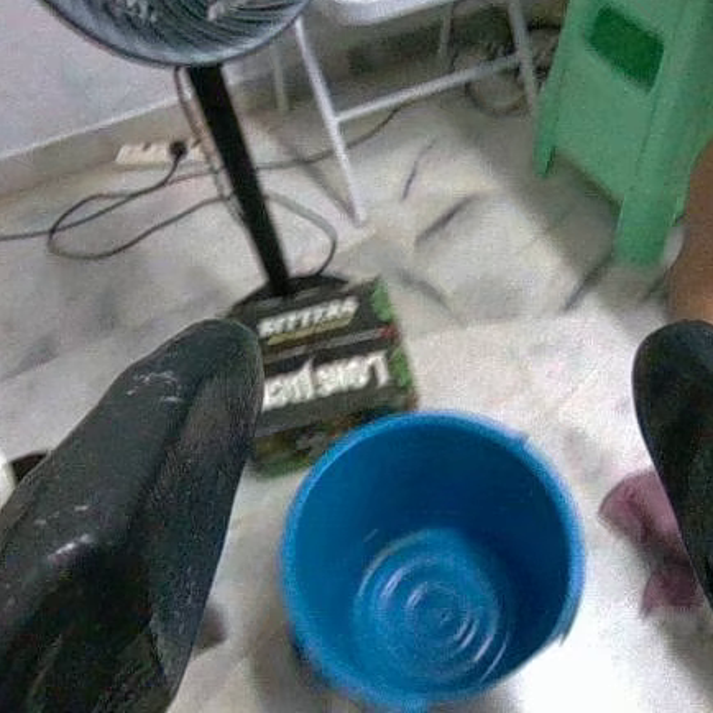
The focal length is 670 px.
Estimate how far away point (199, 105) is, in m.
0.704
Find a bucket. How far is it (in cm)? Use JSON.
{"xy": [436, 547], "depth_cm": 81.4}
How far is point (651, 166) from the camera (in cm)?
96.2
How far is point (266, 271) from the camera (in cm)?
87.0
